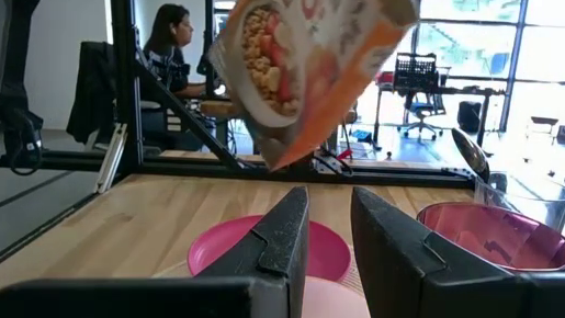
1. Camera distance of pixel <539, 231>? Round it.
9 in from the camera.
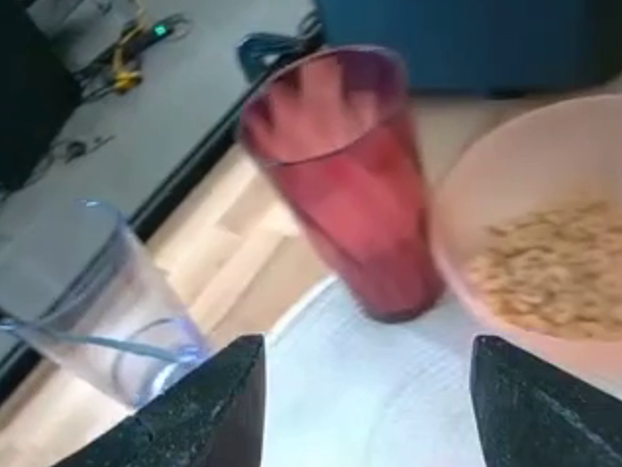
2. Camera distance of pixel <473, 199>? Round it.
16 in from the camera.
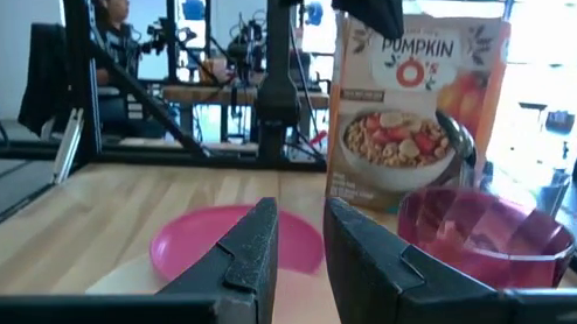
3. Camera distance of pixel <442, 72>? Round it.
20 in from the camera.
